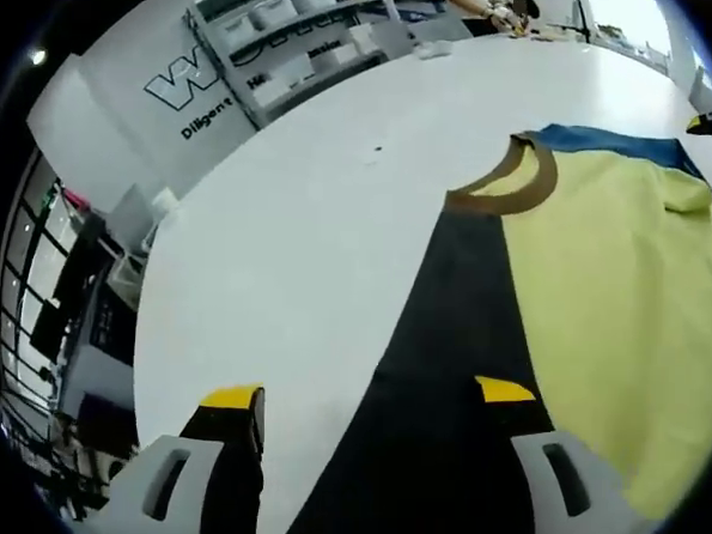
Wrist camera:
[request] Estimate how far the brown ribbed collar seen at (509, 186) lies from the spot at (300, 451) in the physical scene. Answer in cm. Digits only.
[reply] 25.2
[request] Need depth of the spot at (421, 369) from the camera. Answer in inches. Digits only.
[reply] 5.0
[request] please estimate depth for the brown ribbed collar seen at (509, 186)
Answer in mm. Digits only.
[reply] 175
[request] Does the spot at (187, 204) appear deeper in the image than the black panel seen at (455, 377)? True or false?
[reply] true
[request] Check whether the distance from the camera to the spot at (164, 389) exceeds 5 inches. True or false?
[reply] true
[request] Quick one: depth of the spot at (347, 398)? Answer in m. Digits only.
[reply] 0.143
